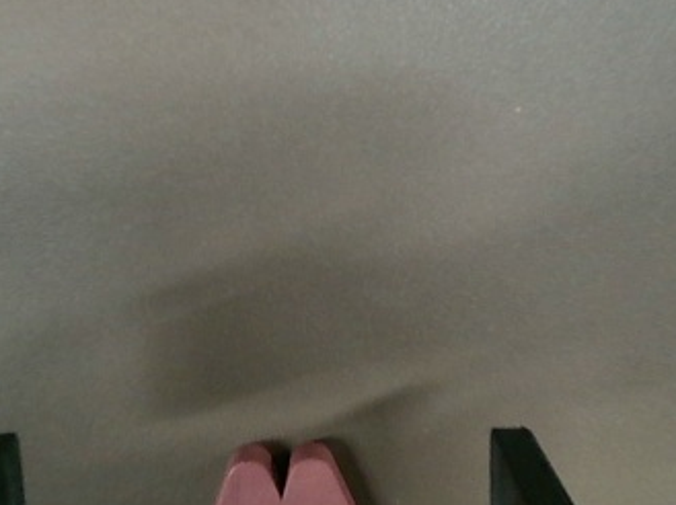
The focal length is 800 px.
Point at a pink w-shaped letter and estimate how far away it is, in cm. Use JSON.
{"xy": [317, 493], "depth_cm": 17.6}
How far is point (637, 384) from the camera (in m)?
0.180
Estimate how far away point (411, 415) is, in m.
0.182
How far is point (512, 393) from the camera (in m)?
0.181
